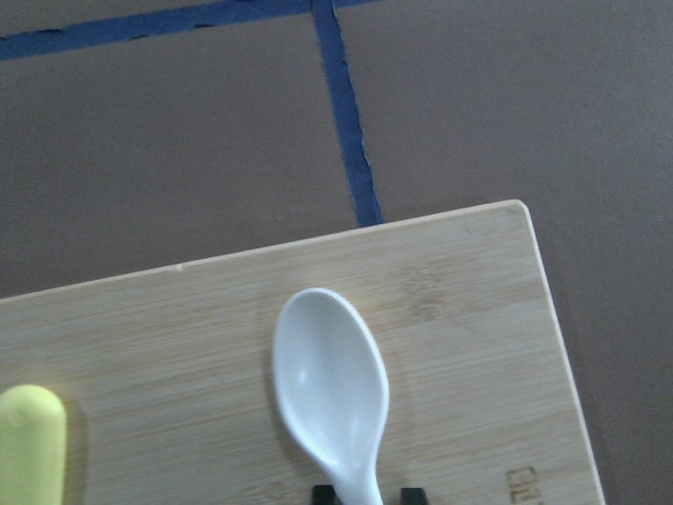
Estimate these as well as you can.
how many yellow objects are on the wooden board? There is one yellow object on the board.
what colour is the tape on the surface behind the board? The tape is blue.
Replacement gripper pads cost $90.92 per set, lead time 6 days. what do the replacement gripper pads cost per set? $90.92 per set
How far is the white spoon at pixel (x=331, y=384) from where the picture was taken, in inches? ~6.1 inches
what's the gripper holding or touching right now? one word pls Spoon
